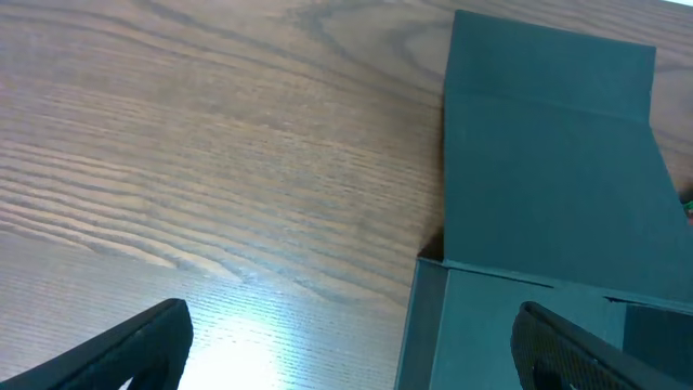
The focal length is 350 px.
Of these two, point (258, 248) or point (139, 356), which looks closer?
point (139, 356)

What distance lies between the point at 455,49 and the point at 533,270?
219 mm

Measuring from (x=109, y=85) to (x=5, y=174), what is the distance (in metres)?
0.121

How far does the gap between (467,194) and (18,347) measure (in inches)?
15.69

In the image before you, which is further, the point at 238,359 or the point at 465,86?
the point at 465,86

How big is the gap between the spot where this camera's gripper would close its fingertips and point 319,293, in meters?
0.225

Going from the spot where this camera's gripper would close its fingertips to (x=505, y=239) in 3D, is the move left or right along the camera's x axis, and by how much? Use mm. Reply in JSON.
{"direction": "right", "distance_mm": 111}

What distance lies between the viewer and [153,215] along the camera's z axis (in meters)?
0.315

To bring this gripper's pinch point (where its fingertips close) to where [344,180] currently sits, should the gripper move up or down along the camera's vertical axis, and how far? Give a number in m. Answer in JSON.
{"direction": "up", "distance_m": 0.048}

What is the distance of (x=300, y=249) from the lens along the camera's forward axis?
12.45 inches

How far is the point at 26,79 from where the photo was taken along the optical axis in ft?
1.063

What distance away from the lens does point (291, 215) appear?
319 mm

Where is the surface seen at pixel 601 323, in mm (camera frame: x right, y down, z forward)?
(229, 116, 316)

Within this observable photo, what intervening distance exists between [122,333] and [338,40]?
32.1 centimetres

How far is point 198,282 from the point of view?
311 mm

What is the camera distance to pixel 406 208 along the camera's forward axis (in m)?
0.322

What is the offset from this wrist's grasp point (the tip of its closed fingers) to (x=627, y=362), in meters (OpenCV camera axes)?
(0.051, -0.004, -0.033)

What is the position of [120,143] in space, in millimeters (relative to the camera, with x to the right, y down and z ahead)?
(-210, -48, 321)

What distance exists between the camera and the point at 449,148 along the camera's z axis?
291 mm

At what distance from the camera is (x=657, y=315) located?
28.5 cm

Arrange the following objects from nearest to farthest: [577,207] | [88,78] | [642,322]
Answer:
[577,207], [642,322], [88,78]

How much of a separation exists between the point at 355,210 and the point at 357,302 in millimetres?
82

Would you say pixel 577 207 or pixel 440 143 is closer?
pixel 577 207

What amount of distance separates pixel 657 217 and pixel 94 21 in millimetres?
523

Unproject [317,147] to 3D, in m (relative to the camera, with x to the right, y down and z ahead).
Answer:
(-0.029, -0.044, 0.326)

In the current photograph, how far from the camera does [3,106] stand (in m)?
0.321

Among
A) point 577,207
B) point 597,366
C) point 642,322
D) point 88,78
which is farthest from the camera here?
point 88,78
